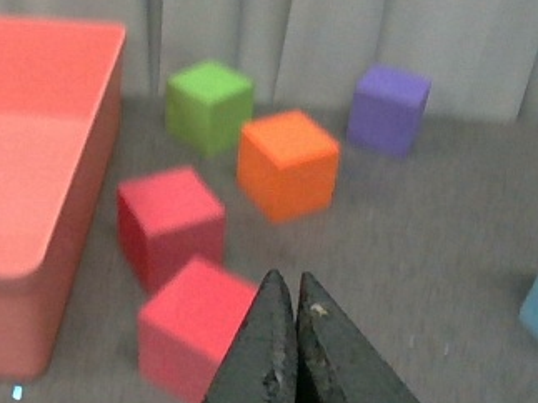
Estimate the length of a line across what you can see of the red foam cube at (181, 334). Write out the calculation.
Actual size ≈ 8.0 cm
Opposite edges: (156, 384), (217, 267)
Size in pixels = sqrt((217 - 156)^2 + (384 - 267)^2) = 132 px
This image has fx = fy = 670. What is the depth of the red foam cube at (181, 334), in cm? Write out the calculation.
Distance = focal length * actual size / size in pixels = 670 * 8.0 / 132 = 40.6 cm
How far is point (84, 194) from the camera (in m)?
0.474
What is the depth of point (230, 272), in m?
0.500
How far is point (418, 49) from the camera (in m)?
0.689
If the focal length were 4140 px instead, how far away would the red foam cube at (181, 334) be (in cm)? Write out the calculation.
Distance = focal length * actual size / size in pixels = 4140 * 8.0 / 132 = 250.9 cm
